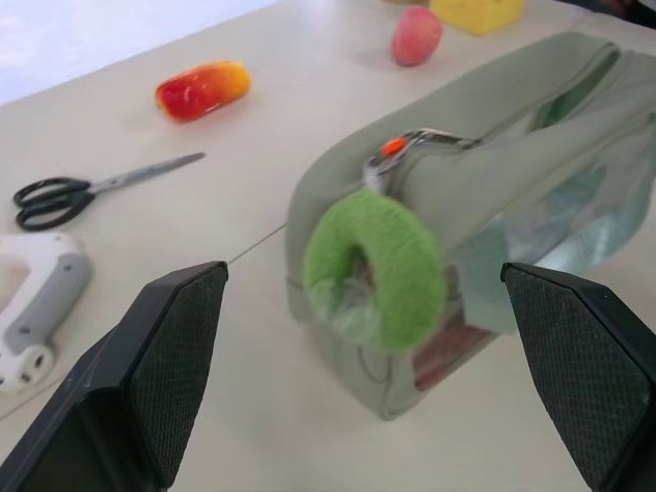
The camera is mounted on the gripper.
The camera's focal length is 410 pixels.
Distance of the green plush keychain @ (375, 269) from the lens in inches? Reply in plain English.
About 5.8 inches.

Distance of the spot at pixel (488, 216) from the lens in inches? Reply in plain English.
About 6.2 inches.

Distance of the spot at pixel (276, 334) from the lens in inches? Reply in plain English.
About 11.3 inches.

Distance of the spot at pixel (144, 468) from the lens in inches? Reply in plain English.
About 2.6 inches.

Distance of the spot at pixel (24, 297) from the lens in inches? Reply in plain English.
About 10.9 inches.

